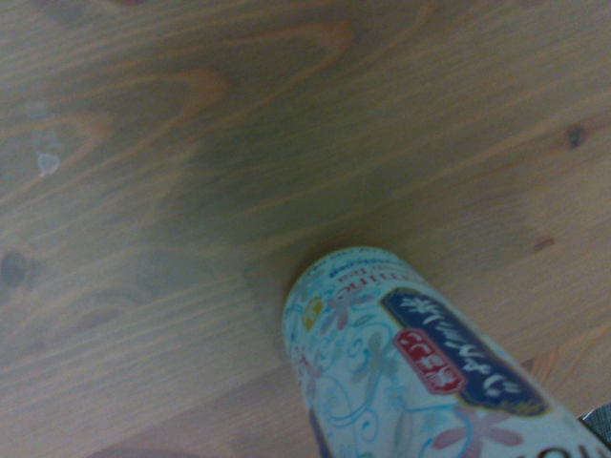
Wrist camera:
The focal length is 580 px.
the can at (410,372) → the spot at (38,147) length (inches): 5.4
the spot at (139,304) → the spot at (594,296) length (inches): 7.4
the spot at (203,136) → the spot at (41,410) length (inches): 4.5
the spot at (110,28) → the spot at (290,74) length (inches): 2.4
